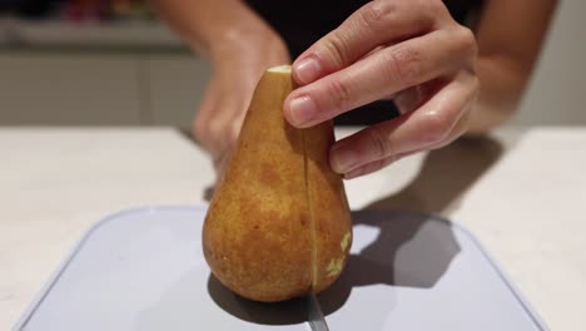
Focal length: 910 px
1. Taking depth into account, what's the distance between the pear at column 278, row 206 and the point at column 271, row 152?
26 millimetres
2. Give the 3D distance separating the point at column 440, row 119 and the point at column 127, row 261.
181 millimetres
3. Tell me if the point at column 271, row 152 is nearer to the camera than 600 millimetres.
yep
4. Where along the depth axis is the pear at column 278, row 206, counting from the camera?
432 millimetres
5. What's the camera's distance to the point at column 127, row 261?
485 millimetres
6. The point at column 408, row 40 is how far from the camera?
449 millimetres
